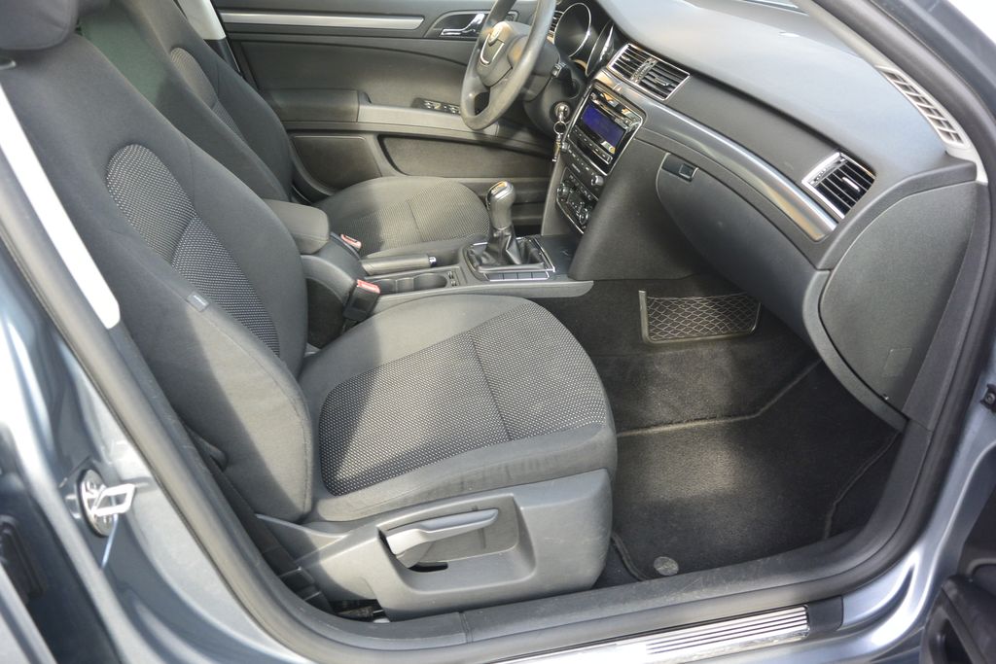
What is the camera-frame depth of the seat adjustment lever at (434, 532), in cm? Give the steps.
Opposite edges: (391, 553), (496, 508)
Real size parallel to the image plane ~ 14.2 cm
Apparent size = sqrt((496 - 391)**2 + (553 - 508)**2) = 114 px
Focal length ~ 750 px
Depth = focal length * real size / apparent size = 750 * 14.2 / 114 = 93.4 cm
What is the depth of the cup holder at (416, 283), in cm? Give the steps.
Opposite edges: (378, 286), (448, 278)
Real size parallel to the image plane ~ 13.0 cm
Apparent size = sqrt((448 - 378)**2 + (286 - 278)**2) = 70 px
Depth = focal length * real size / apparent size = 750 * 13.0 / 70 = 139.3 cm
